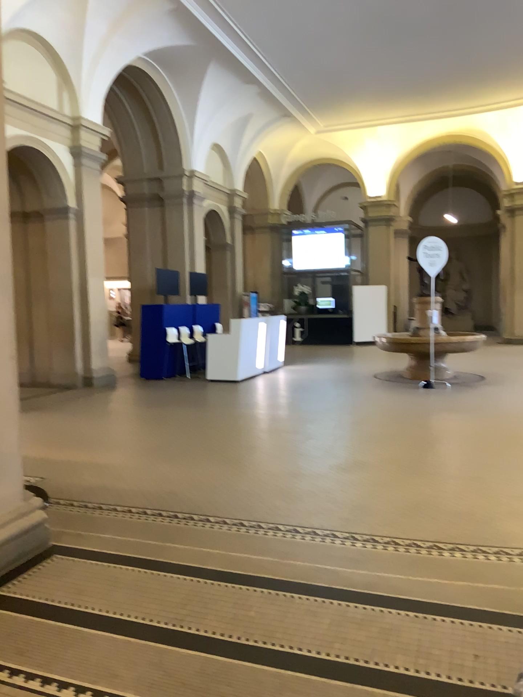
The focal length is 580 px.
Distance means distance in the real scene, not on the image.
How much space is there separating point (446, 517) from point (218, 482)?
1.74 meters

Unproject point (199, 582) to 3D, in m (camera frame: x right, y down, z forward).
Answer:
(-0.32, 1.26, 3.03)

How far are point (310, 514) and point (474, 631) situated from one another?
5.11 ft

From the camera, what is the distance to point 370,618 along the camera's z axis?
2.66 metres

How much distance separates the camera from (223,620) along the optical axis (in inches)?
104

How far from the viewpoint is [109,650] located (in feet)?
7.99

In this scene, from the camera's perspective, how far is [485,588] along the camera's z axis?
2.87 meters

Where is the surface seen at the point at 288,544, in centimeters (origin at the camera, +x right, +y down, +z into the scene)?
(17, 122, 349)

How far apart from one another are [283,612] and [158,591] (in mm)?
665

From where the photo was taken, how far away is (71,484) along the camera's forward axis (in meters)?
4.49

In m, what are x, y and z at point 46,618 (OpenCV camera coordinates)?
(-1.00, 1.29, 2.71)

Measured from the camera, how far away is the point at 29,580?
3.08m

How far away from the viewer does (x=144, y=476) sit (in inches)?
184

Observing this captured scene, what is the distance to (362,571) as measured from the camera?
3113mm

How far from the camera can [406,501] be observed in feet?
13.5
